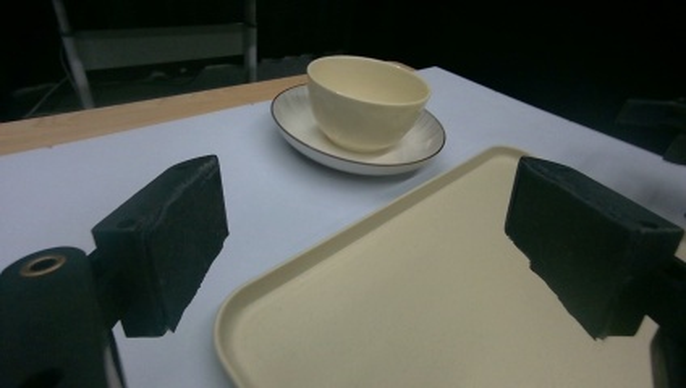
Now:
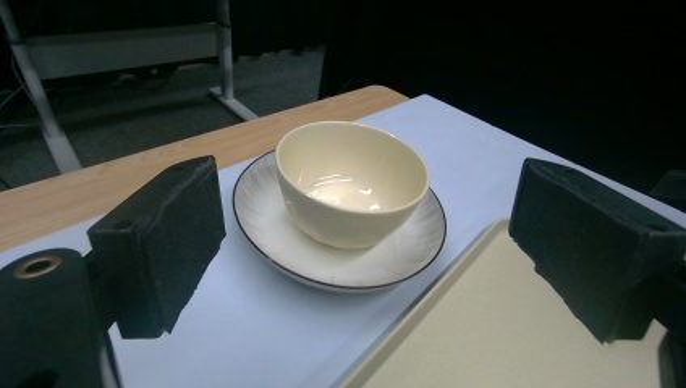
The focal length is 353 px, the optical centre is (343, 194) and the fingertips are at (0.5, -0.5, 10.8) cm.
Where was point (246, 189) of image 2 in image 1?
[281, 109]
